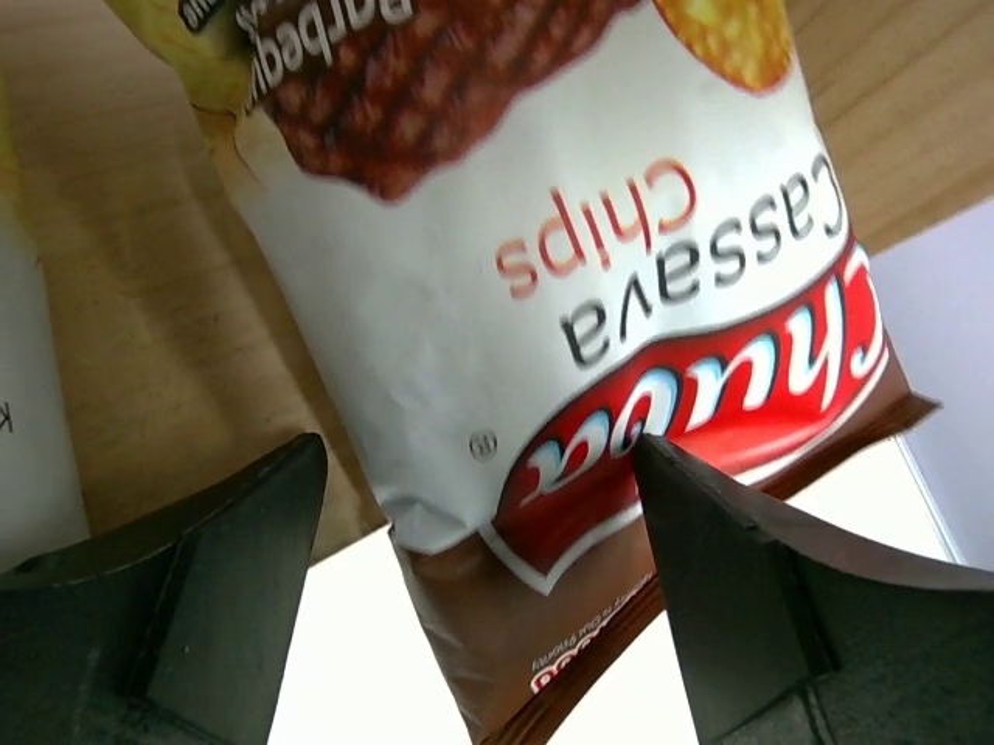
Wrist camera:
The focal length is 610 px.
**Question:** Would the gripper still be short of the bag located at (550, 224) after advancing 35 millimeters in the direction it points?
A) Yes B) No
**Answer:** B

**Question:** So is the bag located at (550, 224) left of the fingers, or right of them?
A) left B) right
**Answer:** B

